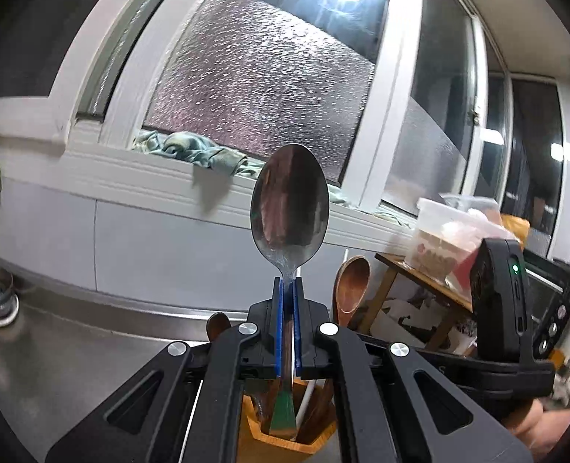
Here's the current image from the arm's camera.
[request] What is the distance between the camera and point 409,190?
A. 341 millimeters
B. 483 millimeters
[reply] B. 483 millimeters
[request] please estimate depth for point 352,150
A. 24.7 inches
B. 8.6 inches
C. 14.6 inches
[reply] C. 14.6 inches
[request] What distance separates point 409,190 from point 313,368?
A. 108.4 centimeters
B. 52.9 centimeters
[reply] B. 52.9 centimeters
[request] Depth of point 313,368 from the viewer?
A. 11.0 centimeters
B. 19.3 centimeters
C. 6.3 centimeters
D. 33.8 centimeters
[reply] C. 6.3 centimeters
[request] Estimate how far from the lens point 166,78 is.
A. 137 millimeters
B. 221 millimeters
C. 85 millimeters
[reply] B. 221 millimeters
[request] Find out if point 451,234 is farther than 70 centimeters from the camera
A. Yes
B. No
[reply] B. No
